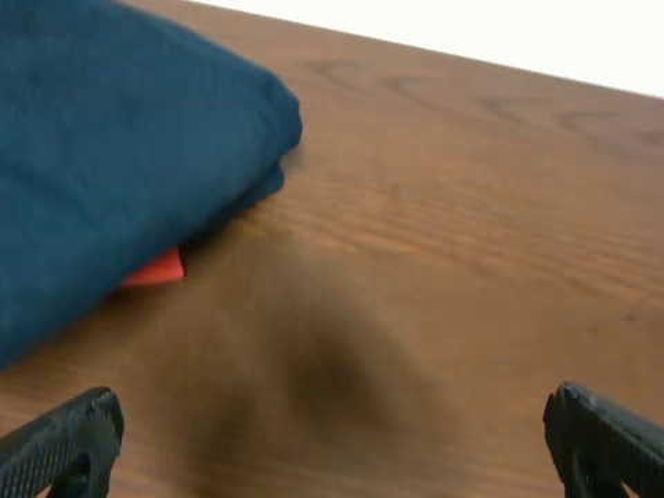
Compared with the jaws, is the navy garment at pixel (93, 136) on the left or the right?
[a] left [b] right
a
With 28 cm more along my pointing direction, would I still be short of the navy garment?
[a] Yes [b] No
b
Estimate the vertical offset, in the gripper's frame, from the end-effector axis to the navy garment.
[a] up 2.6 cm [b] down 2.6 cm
a
